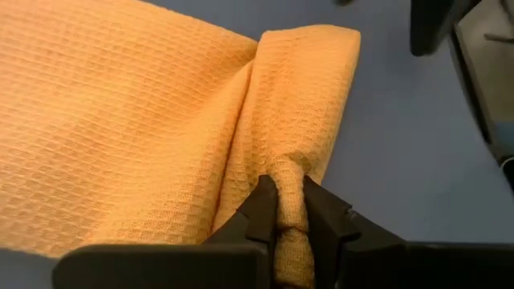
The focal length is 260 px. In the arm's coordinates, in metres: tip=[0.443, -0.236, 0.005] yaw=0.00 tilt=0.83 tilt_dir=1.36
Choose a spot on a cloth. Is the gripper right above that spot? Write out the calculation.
Cloth: at (159, 108)
Going straight down, the gripper lands at: (278, 196)
Error right in the picture ≈ -0.056 m
Error up in the picture ≈ 0.036 m
Picture right, in the arm's axes = (cos(yaw), sin(yaw)) = (cos(0.00), sin(0.00)) = (1.000, 0.000)
Picture up, in the arm's axes = (-sin(yaw), cos(yaw)) = (0.000, 1.000)
Move = error right × picture right + error up × picture up = -0.056 × (1.000, 0.000) + 0.036 × (0.000, 1.000) = (-0.056, 0.036) m
New position = tip + move = (0.443, -0.236) + (-0.056, 0.036) = (0.387, -0.200) m
Length of the move = √((-0.056)² + 0.036²) = 0.067 m
Lined up (within 0.02 m)? 0.067 ≥ 0.02, so no
